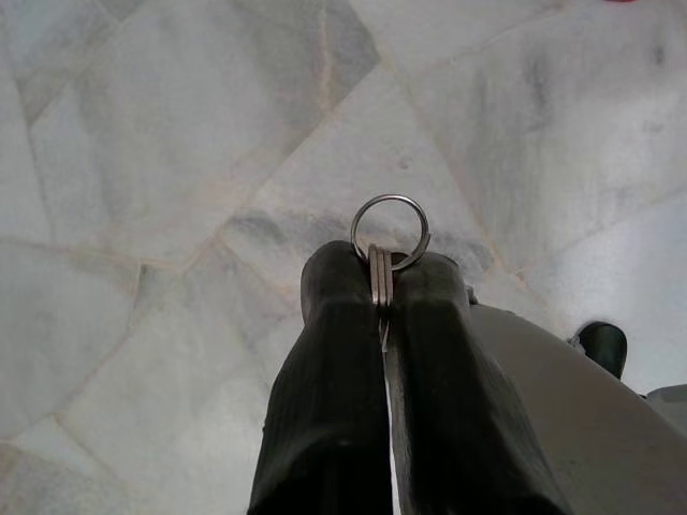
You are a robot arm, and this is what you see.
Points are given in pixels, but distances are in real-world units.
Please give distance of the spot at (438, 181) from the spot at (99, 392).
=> 62.0 cm
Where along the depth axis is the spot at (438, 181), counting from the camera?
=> 63.1 cm
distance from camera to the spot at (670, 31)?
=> 61.1 cm
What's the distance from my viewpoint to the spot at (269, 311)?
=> 66.2 cm
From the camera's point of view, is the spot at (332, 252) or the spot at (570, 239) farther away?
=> the spot at (570, 239)
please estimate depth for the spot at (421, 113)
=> 63.3 cm
